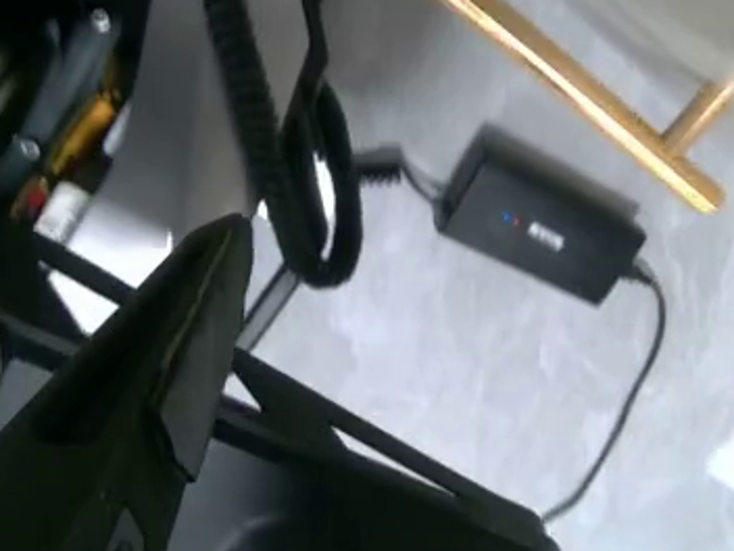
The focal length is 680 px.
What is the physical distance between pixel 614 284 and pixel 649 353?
144 millimetres

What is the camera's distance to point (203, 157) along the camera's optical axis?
0.474m

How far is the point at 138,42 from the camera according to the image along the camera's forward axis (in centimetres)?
43.3

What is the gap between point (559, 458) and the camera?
3.333ft

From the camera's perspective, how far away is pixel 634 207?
76.6 cm

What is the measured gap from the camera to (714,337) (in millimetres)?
861

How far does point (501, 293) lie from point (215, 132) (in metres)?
0.485

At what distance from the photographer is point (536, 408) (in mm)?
957

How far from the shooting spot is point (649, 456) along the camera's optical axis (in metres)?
0.999

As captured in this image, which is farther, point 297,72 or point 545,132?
point 545,132

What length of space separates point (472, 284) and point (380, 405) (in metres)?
0.244

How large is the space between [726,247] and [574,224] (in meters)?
0.200

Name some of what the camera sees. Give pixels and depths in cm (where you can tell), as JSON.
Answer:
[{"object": "gold handle", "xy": [528, 36]}, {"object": "black power adapter", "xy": [545, 238], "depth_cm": 78.1}]

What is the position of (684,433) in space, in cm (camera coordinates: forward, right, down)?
(96.6, 47.5, 23.7)

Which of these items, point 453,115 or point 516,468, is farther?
point 516,468

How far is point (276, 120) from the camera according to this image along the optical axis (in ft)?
1.486

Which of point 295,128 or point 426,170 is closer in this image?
point 295,128

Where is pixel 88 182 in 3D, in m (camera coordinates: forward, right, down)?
(0.481, -0.182, -0.062)
